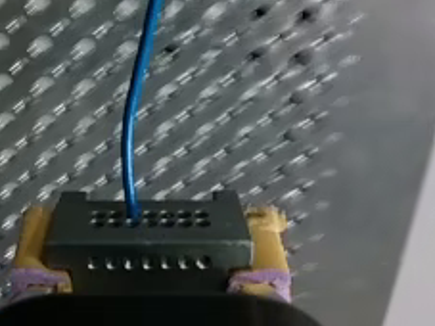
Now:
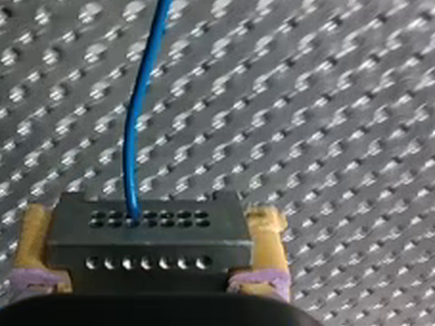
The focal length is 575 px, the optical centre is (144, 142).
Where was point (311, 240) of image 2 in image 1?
out of view
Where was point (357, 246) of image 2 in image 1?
out of view
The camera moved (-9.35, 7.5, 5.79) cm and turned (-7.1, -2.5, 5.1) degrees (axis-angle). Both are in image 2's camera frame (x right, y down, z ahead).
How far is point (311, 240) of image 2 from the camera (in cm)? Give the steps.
Match in image 1: out of view, so can't triangulate
Depth by eye ≈ 33.8 cm
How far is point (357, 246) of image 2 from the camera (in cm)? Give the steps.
Match in image 1: out of view, so can't triangulate
Depth by eye ≈ 34.0 cm
